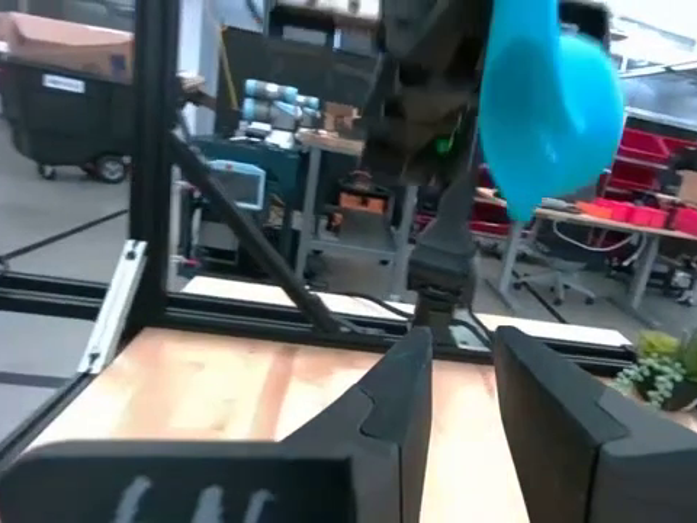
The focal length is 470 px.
(1) Tell me the sideways offset of the light blue cup seen at (551,109) relative to the end effector. (Unit: cm) Round it. Reply in plain English.
Solution: The sideways correction needed to align the end effector with the light blue cup seen at (551,109) is 4 centimeters to the right.
(2) To line the tool tip up with the light blue cup seen at (551,109), do you move up or down in the image? Reply in plain English.
Solution: Pointing the TCP at the light blue cup seen at (551,109) means moving it in the image up.
